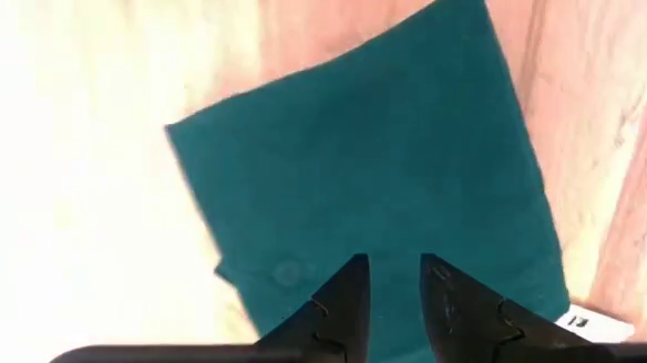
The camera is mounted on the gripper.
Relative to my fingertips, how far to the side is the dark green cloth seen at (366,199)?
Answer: Left 0.7cm
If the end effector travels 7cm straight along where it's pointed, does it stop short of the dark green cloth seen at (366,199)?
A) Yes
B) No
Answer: B
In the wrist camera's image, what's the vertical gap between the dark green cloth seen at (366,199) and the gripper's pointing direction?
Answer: Up 1.1cm
